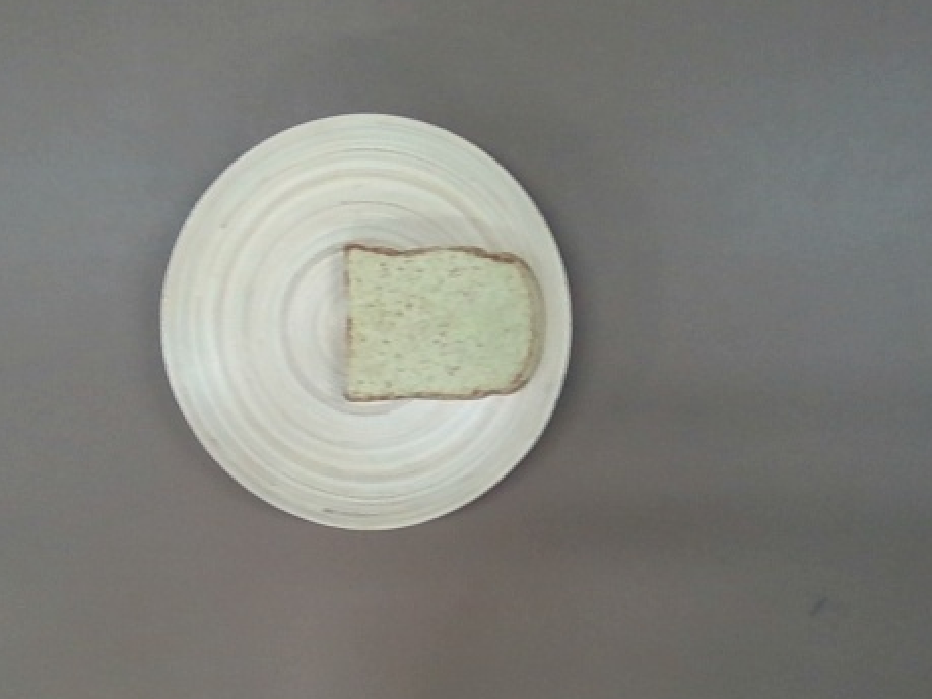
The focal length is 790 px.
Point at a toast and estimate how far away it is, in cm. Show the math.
Location: (437, 326)
Opposite edges: (348, 324), (543, 324)
Apparent size = 543 - 348 = 195 px
Real size ≈ 14.4 cm
Distance from the camera = focal length · real size / apparent size = 790 · 14.4 / 195 = 58.3 cm
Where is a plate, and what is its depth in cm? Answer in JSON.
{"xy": [262, 378], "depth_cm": 61.9}
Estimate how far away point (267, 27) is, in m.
0.577
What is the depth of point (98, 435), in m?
0.657
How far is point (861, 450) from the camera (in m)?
0.611
